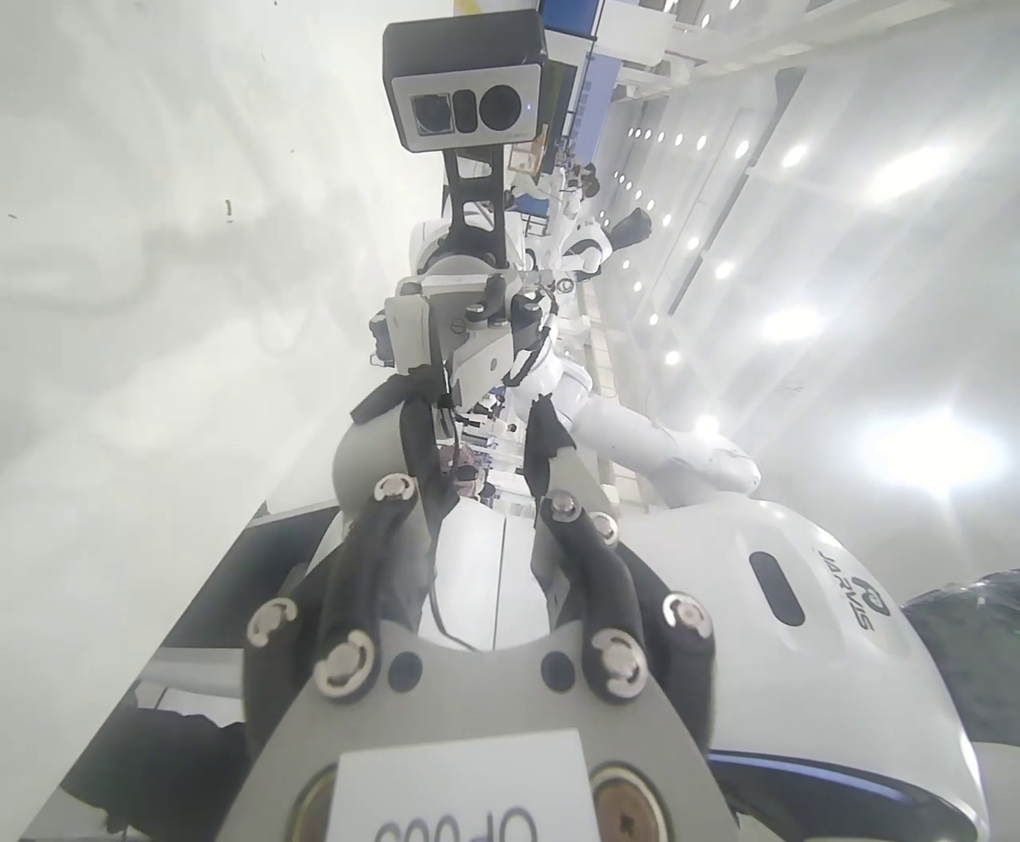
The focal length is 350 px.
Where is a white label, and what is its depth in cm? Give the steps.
Location: (522, 788)
Endpoints: (335, 785), (588, 785)
Span in the image = 588 − 335 = 253 px
Physical span ≈ 3.2 cm
Distance from the camera = focal length × physical span / span in the image = 350 × 3.2 / 253 = 4.4 cm
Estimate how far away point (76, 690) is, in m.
0.178
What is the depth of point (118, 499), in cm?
17.9
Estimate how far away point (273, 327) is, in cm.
26.7
